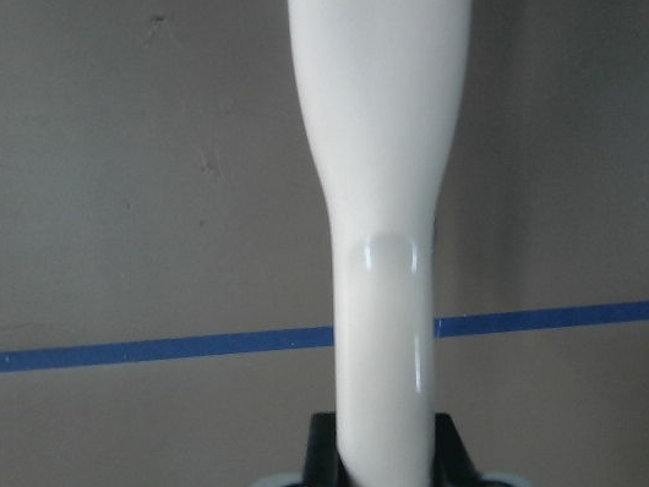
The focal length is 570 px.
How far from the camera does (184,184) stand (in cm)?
21.4

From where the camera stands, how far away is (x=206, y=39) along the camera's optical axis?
19.4 cm

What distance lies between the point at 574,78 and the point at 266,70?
4.47 inches

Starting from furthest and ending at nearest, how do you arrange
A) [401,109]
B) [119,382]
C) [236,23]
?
[119,382]
[236,23]
[401,109]

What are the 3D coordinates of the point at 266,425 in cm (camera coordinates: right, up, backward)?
(-2.7, -8.3, -26.1)

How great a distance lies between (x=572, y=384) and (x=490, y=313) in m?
0.060

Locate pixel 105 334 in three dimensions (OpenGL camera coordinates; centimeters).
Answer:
(-9.0, -3.8, -23.8)

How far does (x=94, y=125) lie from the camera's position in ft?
0.669

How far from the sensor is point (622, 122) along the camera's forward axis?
21.4 cm

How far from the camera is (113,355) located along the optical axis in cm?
24.2

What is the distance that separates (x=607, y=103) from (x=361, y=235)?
0.142 meters

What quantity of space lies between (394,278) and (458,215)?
0.366ft

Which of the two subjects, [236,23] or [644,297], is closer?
[236,23]

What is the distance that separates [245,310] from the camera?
0.237m

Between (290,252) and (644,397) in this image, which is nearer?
(290,252)

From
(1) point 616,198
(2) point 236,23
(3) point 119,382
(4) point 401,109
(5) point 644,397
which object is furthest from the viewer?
(5) point 644,397

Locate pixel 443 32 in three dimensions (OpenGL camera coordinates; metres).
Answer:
(0.024, 0.043, -0.115)

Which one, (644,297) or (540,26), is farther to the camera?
(644,297)

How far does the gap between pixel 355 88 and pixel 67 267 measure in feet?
0.521

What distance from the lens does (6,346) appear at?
23.7 centimetres

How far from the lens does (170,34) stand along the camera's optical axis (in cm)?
19.3

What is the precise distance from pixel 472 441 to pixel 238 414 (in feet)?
0.371

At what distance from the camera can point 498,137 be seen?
21.4 centimetres
